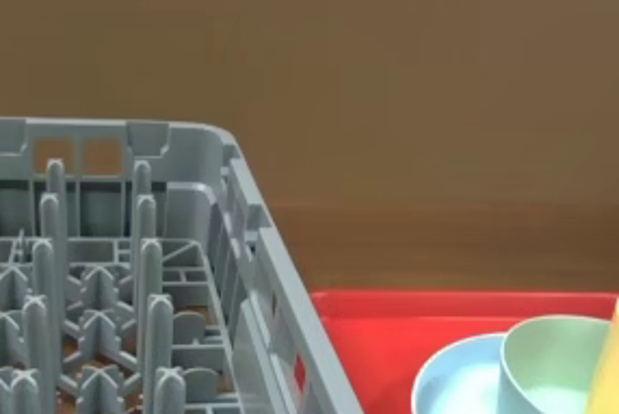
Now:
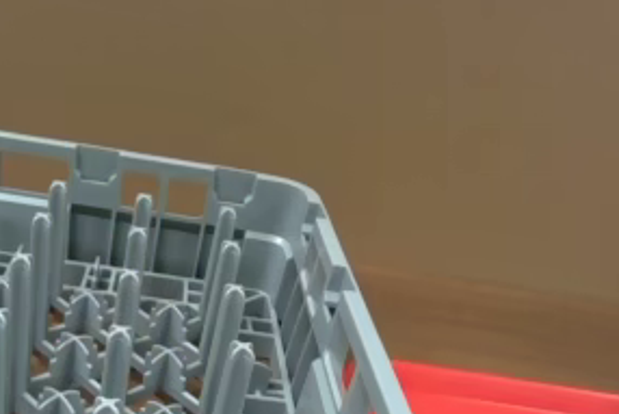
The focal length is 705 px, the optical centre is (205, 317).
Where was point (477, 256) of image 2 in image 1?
[406, 175]
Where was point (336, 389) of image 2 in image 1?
[265, 327]
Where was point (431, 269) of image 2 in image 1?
[363, 194]
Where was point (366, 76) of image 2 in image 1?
[269, 8]
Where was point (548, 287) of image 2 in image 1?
[479, 196]
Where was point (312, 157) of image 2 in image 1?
[228, 97]
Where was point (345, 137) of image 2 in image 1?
[257, 73]
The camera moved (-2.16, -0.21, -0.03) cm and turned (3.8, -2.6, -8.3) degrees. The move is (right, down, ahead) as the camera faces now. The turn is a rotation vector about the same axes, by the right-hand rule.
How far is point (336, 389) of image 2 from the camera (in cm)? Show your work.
Same point in image 1: (265, 327)
Lens distortion: small
Without the rotation = (265, 327) rotated by (-3.8, 2.6, 8.3) degrees = (292, 385)
Shift in x = 292 - 336 = -44 px
Pixels from centre = 292 - 205 = 87 px
Depth = (focal length · move right - pixels from centre · move ahead) / shift = (705 · (-2.16) - 87 · (-0.03)) / (-44) = (-1522.8 - (-2.61)) / (-44) = -1520.19 / (-44) = 34.5 cm
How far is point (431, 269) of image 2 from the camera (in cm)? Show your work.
Same point in image 1: (363, 194)
Lens distortion: small
Without the rotation = (363, 194) rotated by (-3.8, 2.6, 8.3) degrees = (408, 267)
Shift in x = 408 - 431 = -23 px
Pixels from centre = 408 - 205 = 203 px
Depth = (focal length · move right - pixels from centre · move ahead) / shift = (705 · (-2.16) - 203 · (-0.03)) / (-23) = (-1522.8 - (-6.09)) / (-23) = -1516.71 / (-23) = 65.9 cm
